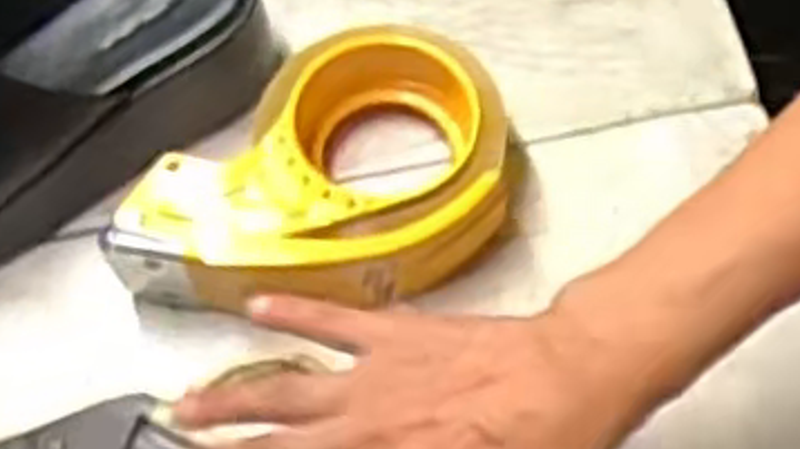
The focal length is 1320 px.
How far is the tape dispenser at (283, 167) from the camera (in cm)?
56.2
